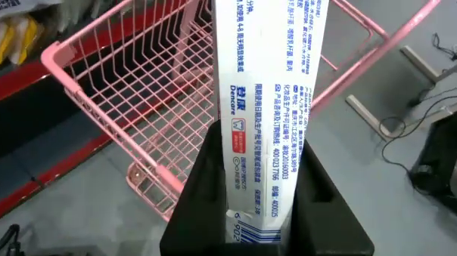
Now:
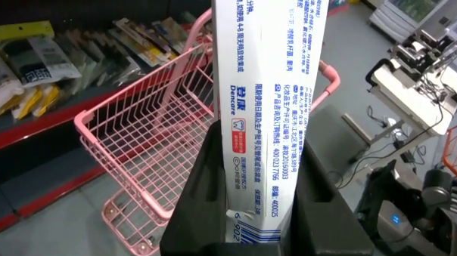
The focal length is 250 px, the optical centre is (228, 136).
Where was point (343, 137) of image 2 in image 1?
[401, 75]
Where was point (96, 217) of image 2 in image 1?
[122, 182]
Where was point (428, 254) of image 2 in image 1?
out of view
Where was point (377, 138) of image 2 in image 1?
[446, 74]
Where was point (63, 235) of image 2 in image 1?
[90, 202]
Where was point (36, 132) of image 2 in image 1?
[23, 87]
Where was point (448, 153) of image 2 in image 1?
out of view
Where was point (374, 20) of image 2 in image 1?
out of view
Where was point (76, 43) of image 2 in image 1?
out of view
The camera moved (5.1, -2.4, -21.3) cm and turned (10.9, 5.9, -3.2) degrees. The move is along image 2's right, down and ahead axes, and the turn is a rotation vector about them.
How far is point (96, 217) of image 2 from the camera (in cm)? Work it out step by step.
Same point in image 1: (122, 182)
Lens distortion: small
Without the rotation = (122, 182) rotated by (-10.9, -5.9, 3.2) degrees = (79, 230)
Disparity in x = 79 - 96 = -17 px
Pixels from centre = 79 - 228 = -149 px
Depth = (focal length * move right - pixels from centre * move ahead) / disparity = (250 * 5.1 - (-149) * (-21.3)) / (-17) = (1275 - 3173.7) / (-17) = -1898.7 / (-17) = 111.7 cm
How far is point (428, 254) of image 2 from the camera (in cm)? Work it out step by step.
Same point in image 1: out of view, so can't triangulate
Estimated depth ≈ 135.0 cm
